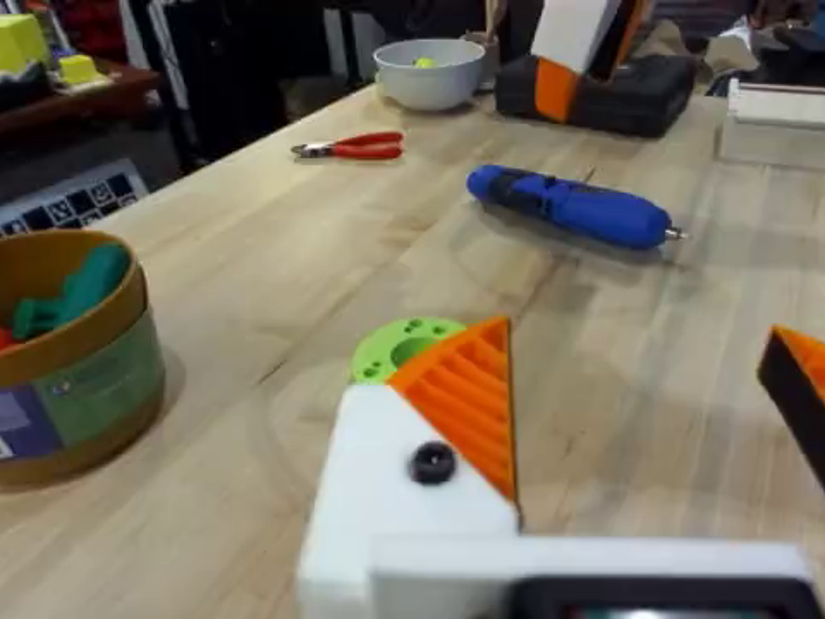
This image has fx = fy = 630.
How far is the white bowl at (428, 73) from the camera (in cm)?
84.0
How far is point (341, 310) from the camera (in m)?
0.493
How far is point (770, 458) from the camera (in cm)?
36.7
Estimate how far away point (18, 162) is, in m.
3.234
